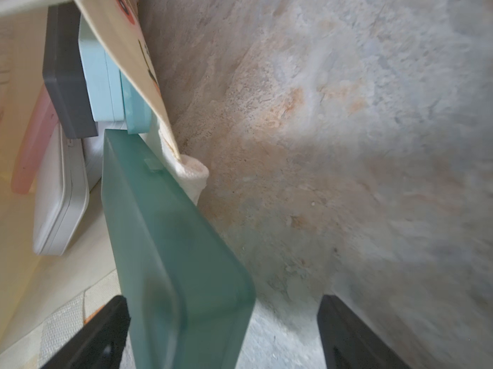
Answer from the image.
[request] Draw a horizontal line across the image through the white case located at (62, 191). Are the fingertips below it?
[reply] Yes.
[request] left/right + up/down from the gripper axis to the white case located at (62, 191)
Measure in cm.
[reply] 15.9cm left, 3.4cm down.
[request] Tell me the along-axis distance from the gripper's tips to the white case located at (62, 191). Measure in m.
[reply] ~0.134m.
